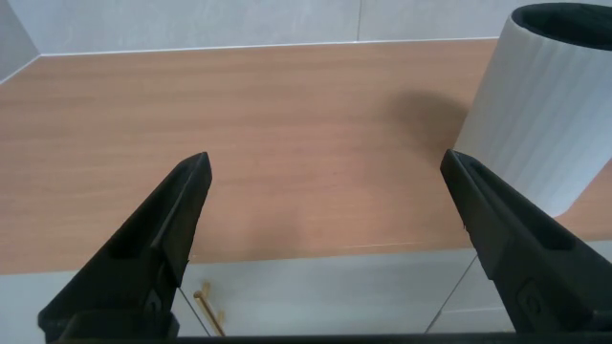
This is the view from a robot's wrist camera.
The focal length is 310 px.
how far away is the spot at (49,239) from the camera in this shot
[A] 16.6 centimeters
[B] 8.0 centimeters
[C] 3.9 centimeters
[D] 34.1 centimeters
D
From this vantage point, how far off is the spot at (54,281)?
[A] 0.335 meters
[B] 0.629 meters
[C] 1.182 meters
A
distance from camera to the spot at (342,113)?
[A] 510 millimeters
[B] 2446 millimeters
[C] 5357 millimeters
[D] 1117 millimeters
A
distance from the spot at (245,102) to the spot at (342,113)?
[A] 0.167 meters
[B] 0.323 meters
A
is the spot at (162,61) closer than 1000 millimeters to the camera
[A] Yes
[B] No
A
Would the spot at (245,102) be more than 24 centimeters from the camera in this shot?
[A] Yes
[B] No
A
